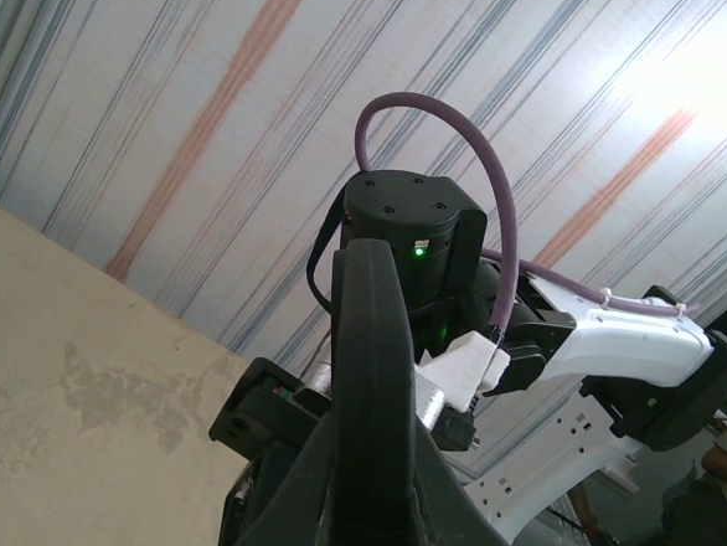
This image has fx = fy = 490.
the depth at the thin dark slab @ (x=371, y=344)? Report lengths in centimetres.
7.0 centimetres.
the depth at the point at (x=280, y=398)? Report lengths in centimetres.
20.1 centimetres.
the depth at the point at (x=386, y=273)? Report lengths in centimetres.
8.8 centimetres.
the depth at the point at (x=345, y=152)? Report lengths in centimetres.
69.0 centimetres.
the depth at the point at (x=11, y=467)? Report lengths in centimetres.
41.5 centimetres.
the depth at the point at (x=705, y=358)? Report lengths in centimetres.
38.9 centimetres.
